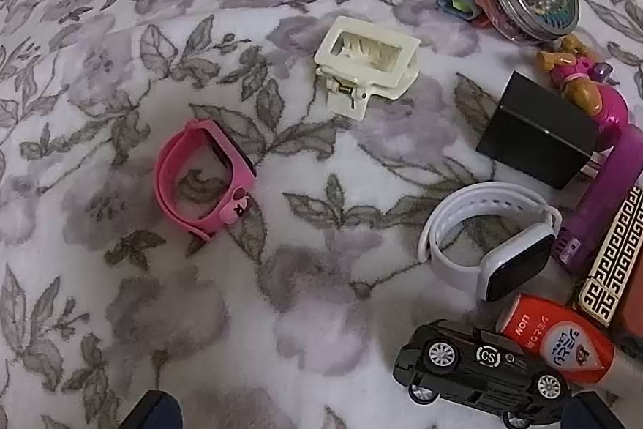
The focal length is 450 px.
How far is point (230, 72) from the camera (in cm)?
24.9
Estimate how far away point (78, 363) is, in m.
0.191
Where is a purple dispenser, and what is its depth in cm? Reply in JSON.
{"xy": [608, 187], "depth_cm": 18.9}
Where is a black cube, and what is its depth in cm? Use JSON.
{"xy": [540, 128], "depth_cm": 18.6}
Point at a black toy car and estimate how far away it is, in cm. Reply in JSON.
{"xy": [480, 384], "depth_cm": 16.1}
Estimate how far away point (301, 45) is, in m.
0.255
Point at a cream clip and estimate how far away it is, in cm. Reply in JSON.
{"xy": [366, 66], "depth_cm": 23.2}
